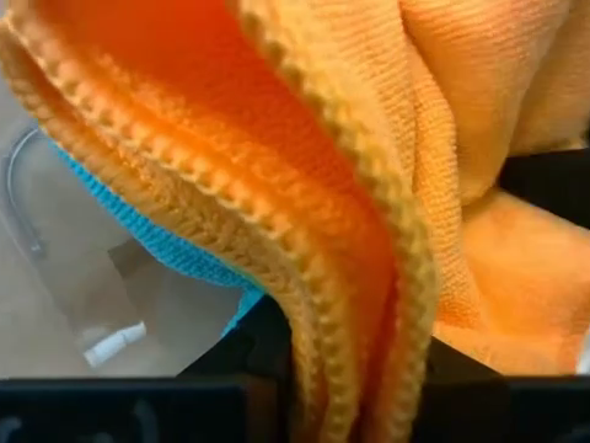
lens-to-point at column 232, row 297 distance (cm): 16.7
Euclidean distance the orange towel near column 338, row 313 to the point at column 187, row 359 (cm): 11.0
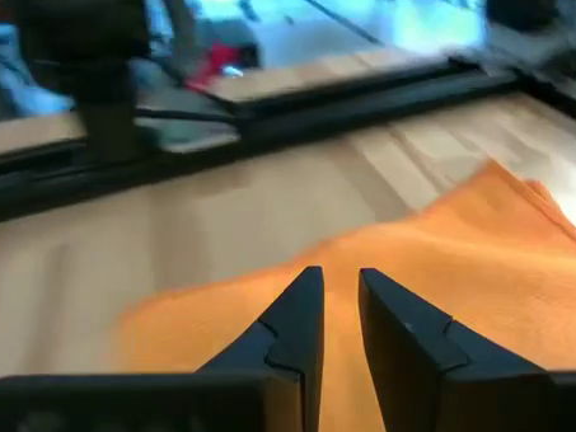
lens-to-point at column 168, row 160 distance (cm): 32.3
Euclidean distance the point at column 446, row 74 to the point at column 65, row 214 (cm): 36.1
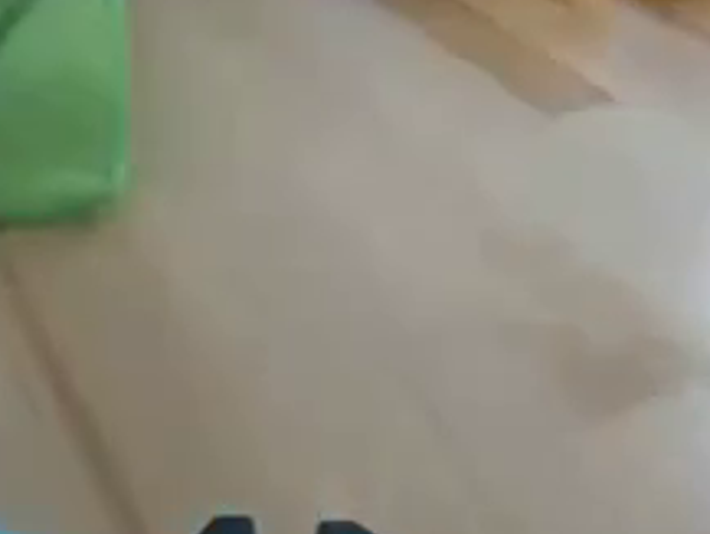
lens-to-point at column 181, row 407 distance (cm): 19.2
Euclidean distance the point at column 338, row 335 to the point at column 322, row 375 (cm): 1.2
